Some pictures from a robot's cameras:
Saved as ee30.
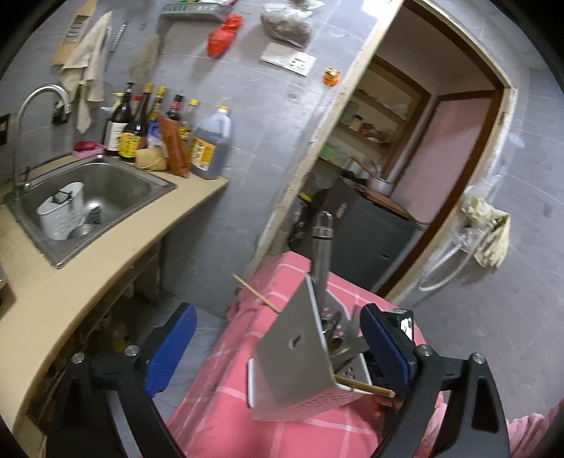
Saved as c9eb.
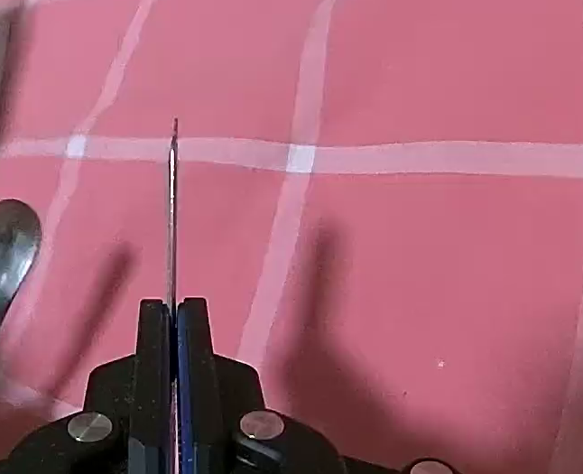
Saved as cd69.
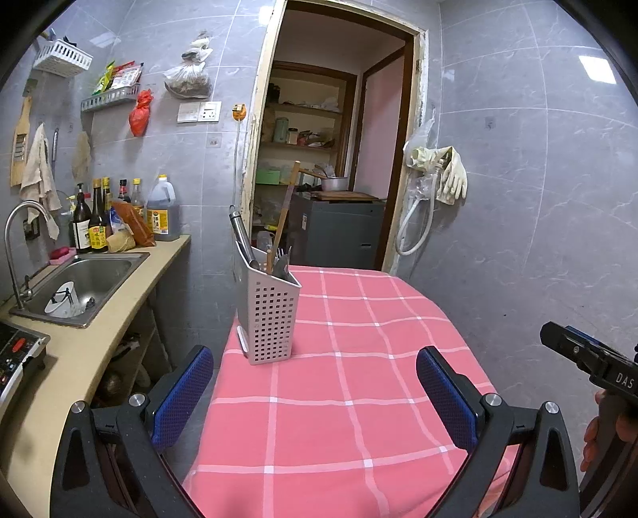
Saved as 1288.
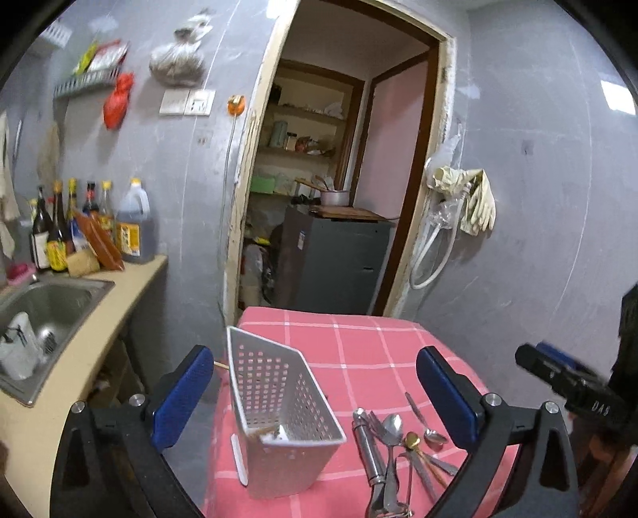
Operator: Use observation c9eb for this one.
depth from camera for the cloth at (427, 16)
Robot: 171 millimeters.
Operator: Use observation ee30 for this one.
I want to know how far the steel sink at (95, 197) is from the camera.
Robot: 501 millimeters.
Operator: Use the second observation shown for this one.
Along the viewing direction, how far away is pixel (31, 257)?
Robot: 209 millimeters.
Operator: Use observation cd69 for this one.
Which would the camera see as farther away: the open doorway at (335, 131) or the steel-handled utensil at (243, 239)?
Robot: The open doorway.
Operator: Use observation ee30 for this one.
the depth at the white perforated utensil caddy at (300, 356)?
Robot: 161 millimeters.
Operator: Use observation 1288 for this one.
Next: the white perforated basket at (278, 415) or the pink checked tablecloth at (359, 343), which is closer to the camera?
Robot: The white perforated basket.
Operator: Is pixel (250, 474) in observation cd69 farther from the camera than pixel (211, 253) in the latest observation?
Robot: Nope.
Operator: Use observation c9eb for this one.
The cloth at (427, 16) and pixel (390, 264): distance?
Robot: 82 millimeters.
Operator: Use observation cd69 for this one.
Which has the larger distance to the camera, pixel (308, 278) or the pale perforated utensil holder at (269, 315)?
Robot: Pixel (308, 278).
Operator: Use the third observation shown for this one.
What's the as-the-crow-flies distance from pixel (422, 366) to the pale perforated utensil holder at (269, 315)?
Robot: 257 millimeters.
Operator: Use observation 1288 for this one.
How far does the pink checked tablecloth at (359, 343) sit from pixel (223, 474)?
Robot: 358 millimeters.
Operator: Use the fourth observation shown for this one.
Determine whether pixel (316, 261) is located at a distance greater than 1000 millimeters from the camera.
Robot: Yep.
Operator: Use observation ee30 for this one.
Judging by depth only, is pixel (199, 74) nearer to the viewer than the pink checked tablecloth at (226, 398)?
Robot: Nope.
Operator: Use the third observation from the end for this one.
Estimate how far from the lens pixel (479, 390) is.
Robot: 136 millimeters.
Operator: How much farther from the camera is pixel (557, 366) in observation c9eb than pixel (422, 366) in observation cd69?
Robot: 29 millimeters.
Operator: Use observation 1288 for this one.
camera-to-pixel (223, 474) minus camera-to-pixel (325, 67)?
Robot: -1303 millimeters.
